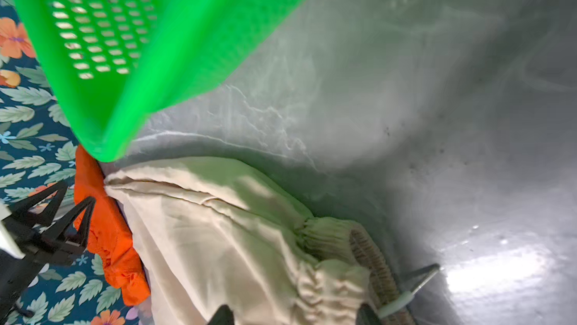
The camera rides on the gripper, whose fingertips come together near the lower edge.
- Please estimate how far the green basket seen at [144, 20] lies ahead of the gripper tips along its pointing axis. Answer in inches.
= 7.0
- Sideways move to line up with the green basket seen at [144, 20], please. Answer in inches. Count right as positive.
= -4.6
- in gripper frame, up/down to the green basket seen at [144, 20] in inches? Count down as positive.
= -3.7
